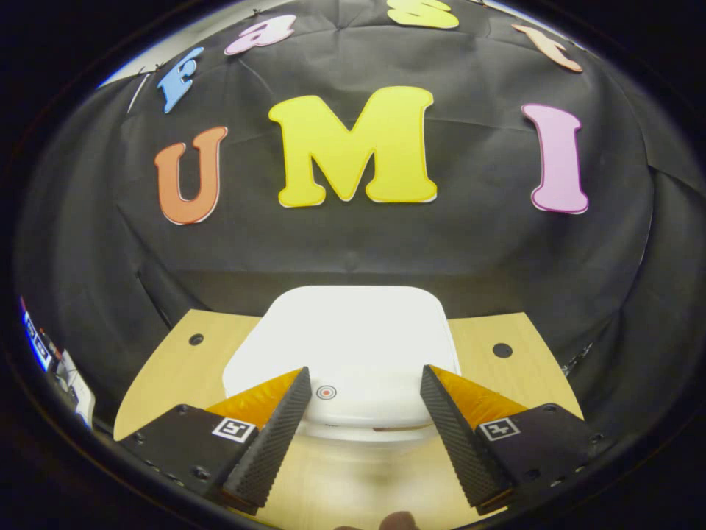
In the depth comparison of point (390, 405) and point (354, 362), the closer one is point (390, 405).
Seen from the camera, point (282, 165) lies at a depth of 17.9 inches.
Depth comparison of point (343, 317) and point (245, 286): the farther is point (245, 286).
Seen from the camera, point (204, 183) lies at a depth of 19.4 inches.
